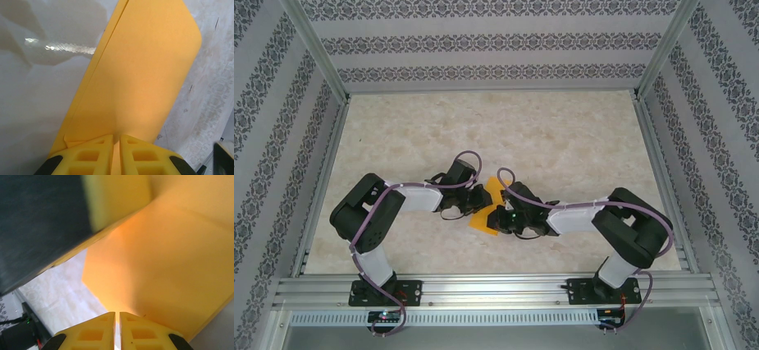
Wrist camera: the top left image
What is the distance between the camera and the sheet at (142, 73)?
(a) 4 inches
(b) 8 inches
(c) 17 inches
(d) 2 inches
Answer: a
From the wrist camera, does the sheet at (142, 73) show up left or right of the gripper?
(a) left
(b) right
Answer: b
